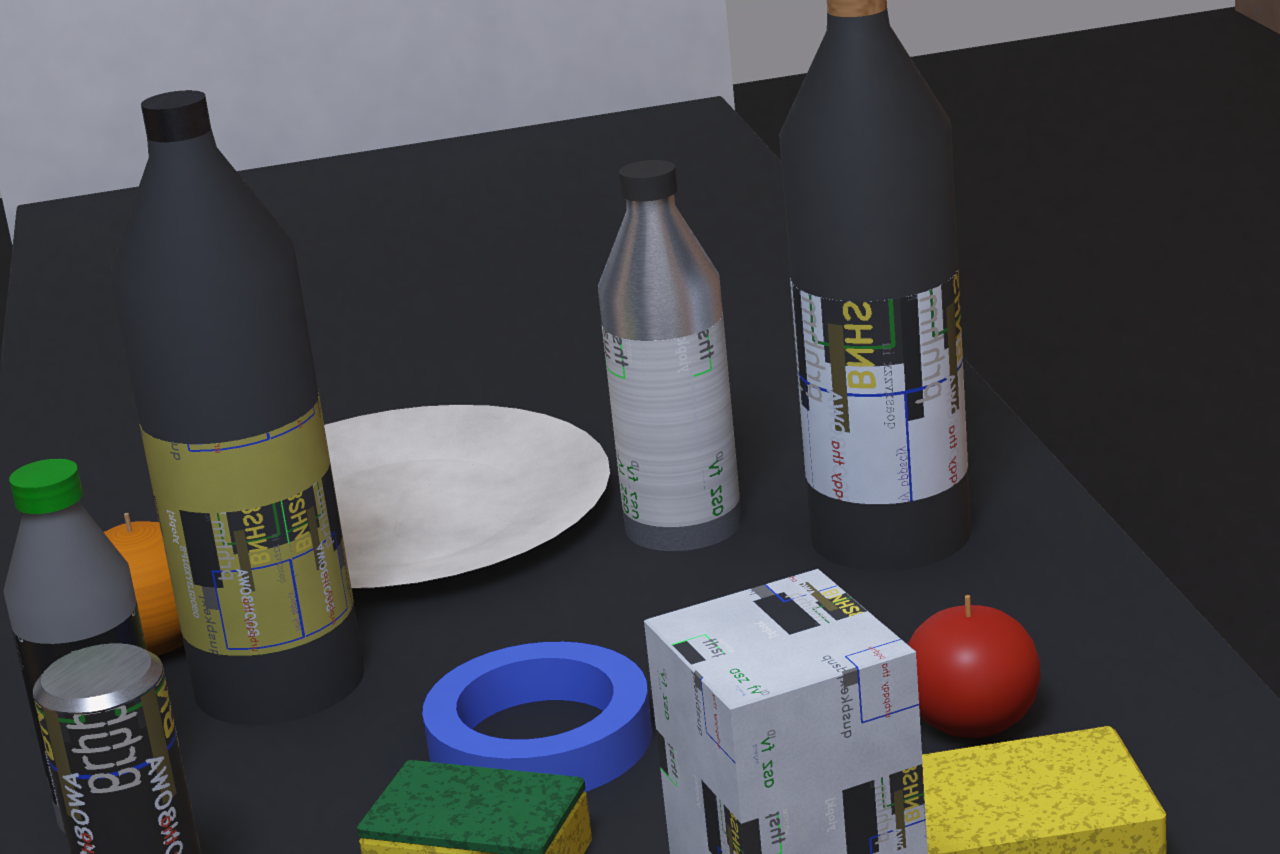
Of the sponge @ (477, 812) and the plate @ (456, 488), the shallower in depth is the sponge.
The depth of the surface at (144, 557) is 124 cm.
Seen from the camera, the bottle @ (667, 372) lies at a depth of 128 cm.
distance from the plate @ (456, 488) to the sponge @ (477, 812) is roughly 40 cm
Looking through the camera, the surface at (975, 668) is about 109 cm away.
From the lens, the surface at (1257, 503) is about 335 cm away.
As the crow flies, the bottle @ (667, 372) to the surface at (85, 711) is 42 cm.
